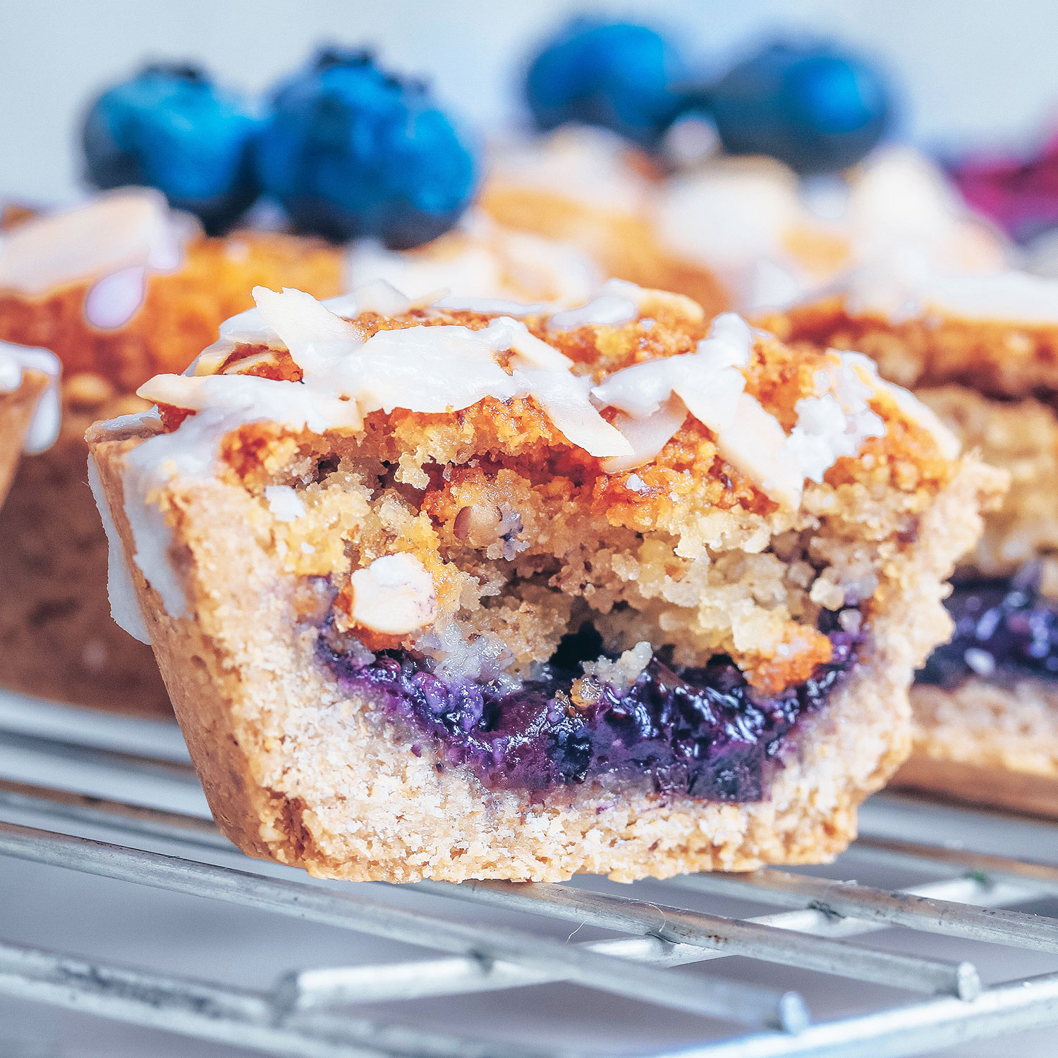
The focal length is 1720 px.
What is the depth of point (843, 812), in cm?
12.4
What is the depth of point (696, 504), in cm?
11.7
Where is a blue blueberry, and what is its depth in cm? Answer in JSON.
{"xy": [365, 154], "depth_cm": 15.7}
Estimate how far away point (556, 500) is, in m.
0.12
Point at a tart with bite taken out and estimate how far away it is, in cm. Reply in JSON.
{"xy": [532, 586], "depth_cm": 12.0}
